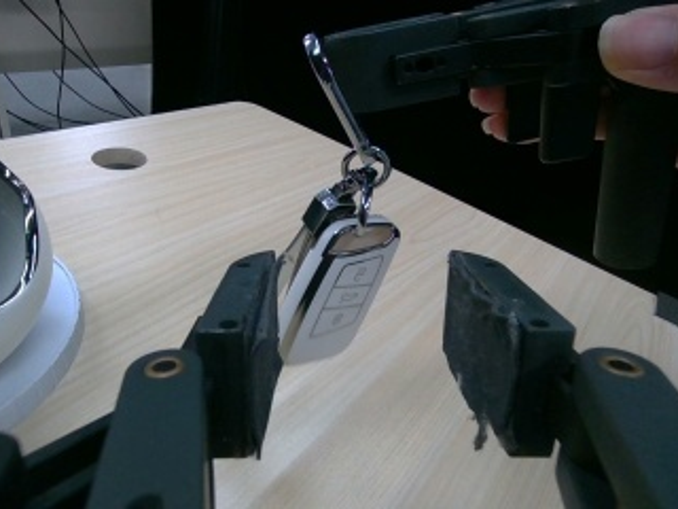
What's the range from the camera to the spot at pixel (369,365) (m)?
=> Estimated at 0.291m.
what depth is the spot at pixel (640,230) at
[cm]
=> Maybe 18.8cm.
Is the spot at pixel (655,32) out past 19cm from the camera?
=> No
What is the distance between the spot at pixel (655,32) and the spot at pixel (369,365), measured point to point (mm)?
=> Straight line: 223mm.
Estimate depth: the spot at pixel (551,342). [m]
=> I'd estimate 0.072m.
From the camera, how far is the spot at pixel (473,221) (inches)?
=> I'd estimate 19.1in.
